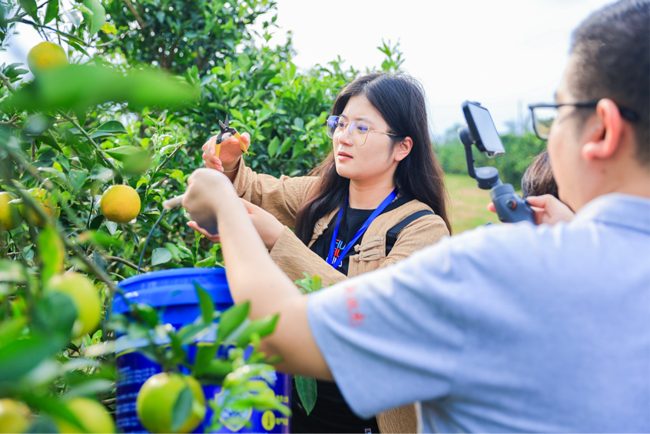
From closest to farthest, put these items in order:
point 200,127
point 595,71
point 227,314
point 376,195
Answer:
point 227,314 < point 595,71 < point 376,195 < point 200,127

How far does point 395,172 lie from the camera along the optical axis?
1.94 meters

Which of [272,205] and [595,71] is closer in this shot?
[595,71]

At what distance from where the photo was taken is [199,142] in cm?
230

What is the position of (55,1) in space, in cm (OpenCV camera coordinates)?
(-60, -48, 106)

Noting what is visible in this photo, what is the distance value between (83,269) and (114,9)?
1935mm

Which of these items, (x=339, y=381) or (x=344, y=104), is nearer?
(x=339, y=381)

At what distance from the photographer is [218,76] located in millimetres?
2590

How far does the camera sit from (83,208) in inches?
54.5

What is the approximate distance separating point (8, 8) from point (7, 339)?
94 cm

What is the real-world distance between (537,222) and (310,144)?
4.32ft

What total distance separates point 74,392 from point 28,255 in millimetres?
1010

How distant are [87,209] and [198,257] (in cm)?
36

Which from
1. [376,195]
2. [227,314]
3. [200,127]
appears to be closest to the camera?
[227,314]

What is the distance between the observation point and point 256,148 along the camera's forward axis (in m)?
2.30

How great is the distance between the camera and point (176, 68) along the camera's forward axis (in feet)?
9.35

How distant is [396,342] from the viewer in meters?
0.64

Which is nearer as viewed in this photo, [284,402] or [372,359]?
[372,359]

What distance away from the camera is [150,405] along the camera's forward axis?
543 mm

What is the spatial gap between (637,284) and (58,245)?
2.33 ft

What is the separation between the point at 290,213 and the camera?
2.02 m

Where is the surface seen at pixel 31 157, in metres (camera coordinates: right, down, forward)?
(-0.80, -0.16, 1.28)

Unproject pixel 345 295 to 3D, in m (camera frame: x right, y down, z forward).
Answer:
(0.03, 0.11, 0.67)
